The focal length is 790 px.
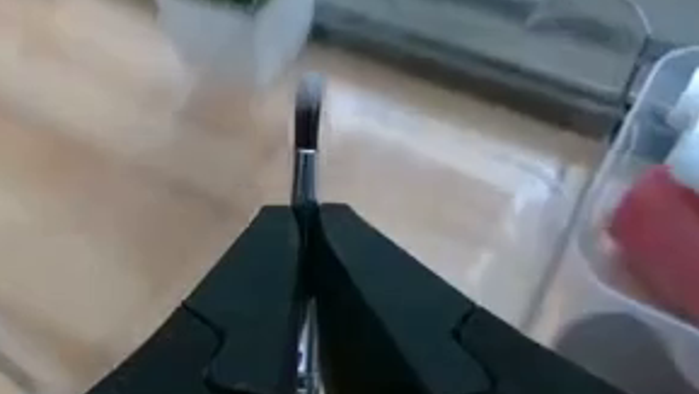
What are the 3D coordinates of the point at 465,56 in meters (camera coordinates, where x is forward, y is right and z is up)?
(0.447, 0.064, 0.079)

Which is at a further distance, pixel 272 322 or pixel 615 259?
pixel 615 259

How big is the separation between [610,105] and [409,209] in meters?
0.119

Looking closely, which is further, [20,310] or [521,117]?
[521,117]

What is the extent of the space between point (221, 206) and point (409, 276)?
32.7cm

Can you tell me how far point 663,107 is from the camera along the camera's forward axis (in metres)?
0.338

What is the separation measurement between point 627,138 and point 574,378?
0.287 meters

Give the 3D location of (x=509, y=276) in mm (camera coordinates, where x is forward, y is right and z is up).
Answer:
(378, 71, -35)

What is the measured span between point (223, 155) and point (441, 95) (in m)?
0.127

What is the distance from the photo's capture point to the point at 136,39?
0.486 metres

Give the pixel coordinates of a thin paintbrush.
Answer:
[303, 146]

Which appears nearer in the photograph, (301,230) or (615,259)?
(301,230)

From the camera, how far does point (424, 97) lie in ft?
1.474

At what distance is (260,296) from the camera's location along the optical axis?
0.078 m

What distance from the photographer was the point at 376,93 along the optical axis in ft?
1.480

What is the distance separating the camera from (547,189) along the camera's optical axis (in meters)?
0.409

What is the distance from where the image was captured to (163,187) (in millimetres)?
412

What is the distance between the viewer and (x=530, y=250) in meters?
0.386
